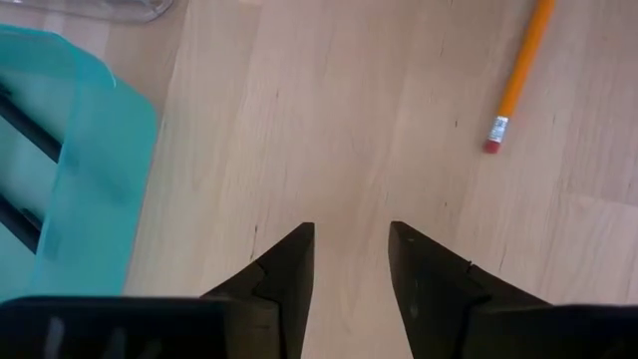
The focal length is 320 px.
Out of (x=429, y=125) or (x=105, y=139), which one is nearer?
(x=105, y=139)

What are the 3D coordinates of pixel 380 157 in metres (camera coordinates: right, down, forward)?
(0.033, -0.015, 0.185)

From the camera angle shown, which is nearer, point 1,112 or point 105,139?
point 105,139

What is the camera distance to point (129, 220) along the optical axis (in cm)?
18.6

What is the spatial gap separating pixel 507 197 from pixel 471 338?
5.66 inches

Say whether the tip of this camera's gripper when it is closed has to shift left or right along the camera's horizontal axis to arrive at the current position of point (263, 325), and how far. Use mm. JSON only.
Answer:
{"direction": "left", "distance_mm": 19}

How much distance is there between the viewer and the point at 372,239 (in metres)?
0.18

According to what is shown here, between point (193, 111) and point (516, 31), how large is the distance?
0.19 m

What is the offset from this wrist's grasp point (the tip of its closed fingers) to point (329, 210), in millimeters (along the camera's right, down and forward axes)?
(-6, -3, 76)

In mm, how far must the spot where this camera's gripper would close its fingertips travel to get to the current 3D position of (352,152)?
85

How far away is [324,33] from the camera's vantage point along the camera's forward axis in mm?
191

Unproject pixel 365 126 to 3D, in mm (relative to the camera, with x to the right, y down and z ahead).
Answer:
(25, -33, 186)

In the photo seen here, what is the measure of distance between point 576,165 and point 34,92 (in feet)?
1.07

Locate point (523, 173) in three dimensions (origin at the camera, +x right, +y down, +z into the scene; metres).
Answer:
(0.112, -0.006, 0.178)

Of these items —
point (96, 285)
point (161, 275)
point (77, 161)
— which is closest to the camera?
point (77, 161)

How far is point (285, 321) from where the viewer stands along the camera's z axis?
0.209 feet

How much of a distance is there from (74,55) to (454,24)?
0.19m

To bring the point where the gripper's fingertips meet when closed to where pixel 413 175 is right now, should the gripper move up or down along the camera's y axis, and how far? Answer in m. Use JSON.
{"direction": "up", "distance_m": 0.024}

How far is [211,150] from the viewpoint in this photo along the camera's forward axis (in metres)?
0.19

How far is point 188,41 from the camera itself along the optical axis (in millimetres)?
197

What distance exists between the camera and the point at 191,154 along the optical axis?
194 mm

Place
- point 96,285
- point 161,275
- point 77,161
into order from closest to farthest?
point 77,161
point 96,285
point 161,275

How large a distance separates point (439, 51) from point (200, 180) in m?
0.16

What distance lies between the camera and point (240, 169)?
7.51 inches

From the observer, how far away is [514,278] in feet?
0.58
